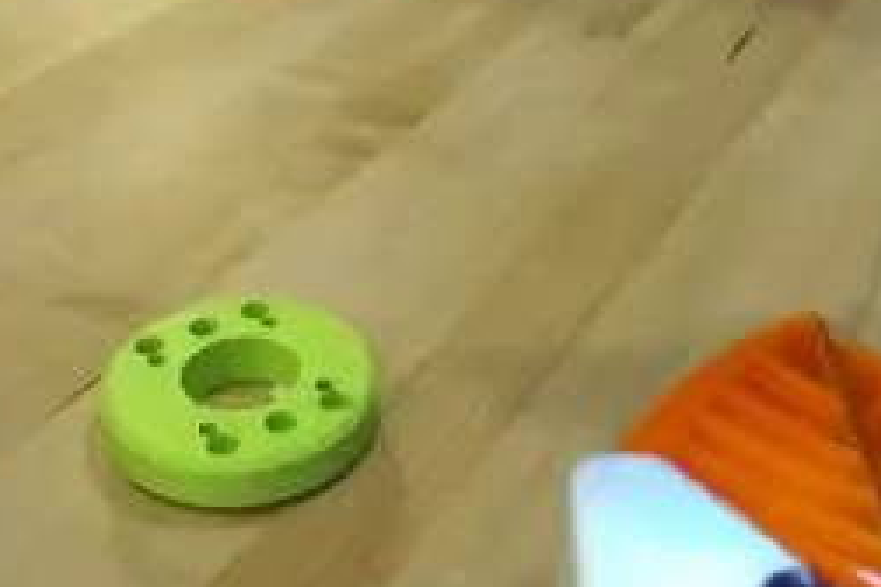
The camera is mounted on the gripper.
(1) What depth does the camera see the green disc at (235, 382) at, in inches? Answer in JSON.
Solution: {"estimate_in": 17.0}
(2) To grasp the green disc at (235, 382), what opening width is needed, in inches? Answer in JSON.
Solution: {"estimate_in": 3.3}
